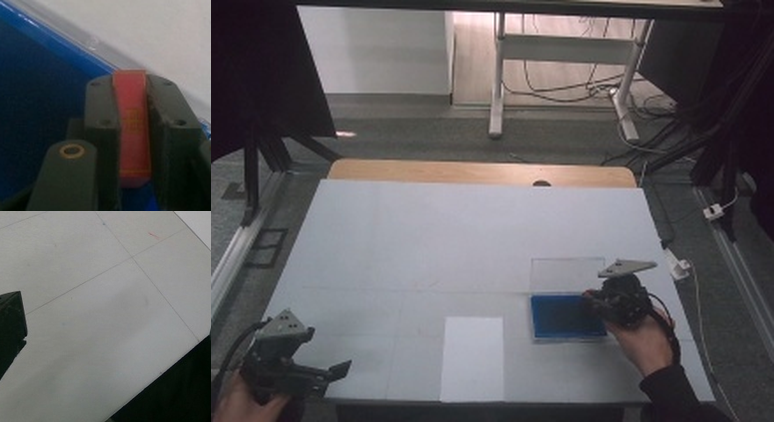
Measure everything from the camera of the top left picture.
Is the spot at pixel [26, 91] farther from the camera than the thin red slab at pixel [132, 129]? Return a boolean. True
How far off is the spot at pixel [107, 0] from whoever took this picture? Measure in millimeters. 168 millimeters
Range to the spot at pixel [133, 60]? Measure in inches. 6.2 inches
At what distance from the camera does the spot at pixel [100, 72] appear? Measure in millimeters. 137 millimeters
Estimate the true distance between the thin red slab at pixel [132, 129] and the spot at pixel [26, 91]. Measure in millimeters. 60 millimeters
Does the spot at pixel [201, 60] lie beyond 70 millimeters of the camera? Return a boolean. True
